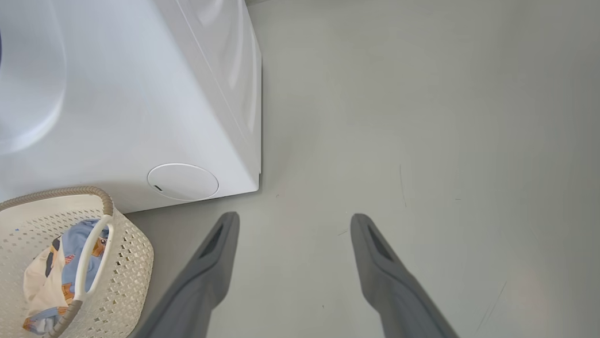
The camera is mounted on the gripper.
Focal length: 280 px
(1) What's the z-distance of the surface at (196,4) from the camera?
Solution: About 31.8 cm.
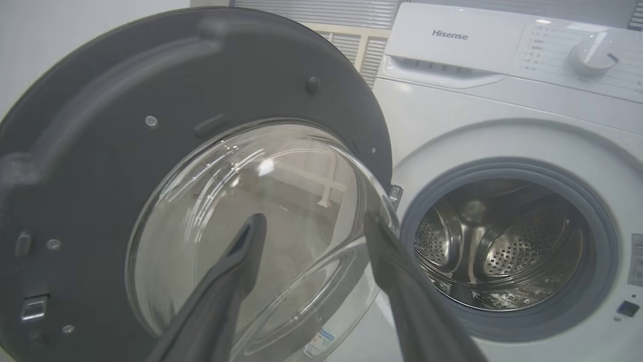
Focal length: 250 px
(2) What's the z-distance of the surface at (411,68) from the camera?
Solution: About 41.3 cm.
